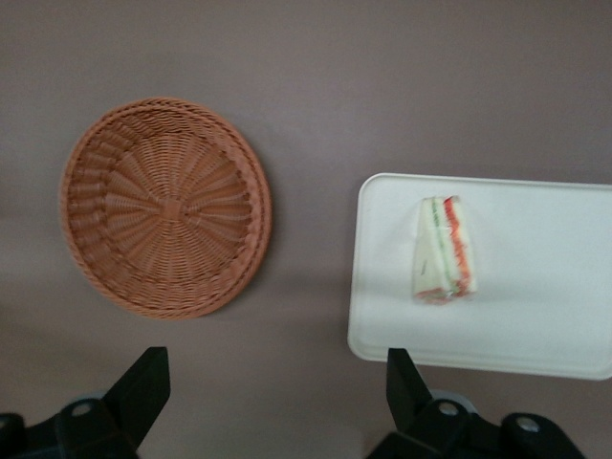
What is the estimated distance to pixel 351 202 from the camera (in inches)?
20.49

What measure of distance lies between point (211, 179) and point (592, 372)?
1.954ft

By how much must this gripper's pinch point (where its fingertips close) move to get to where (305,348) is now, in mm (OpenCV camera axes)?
(8, 116, 383)

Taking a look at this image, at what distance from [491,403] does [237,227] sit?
1.455 ft

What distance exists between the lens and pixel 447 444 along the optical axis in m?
0.09

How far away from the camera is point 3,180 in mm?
559

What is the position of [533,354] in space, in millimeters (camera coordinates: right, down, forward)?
(316, 169, 519)

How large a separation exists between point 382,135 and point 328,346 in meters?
0.31

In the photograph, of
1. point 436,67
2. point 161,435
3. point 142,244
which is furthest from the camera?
point 161,435

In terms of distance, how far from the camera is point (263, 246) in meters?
0.48

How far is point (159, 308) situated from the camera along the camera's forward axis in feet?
1.67

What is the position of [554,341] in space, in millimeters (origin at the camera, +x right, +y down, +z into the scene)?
(344, 150, 515)

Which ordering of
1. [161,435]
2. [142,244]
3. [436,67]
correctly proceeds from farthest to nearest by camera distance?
[161,435] > [142,244] > [436,67]

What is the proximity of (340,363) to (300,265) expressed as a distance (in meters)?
0.16

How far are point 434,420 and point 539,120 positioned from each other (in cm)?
51.7

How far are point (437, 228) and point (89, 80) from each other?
534mm

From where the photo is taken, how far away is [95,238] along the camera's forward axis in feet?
1.74

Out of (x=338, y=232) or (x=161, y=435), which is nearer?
(x=338, y=232)

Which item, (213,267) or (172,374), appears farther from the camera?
(172,374)

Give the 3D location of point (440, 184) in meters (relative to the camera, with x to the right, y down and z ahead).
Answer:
(0.180, -0.069, 0.507)

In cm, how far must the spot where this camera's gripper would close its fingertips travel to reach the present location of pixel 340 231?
37.1

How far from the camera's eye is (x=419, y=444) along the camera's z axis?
8.4cm

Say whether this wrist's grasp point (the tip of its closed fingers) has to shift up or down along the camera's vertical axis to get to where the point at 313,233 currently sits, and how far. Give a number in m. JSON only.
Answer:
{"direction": "up", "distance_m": 0.053}

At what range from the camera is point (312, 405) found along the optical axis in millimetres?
554

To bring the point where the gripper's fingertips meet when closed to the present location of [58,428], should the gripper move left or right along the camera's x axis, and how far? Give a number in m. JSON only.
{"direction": "left", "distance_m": 0.053}

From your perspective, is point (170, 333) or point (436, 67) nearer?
point (436, 67)

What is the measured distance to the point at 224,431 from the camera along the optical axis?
56.9 cm
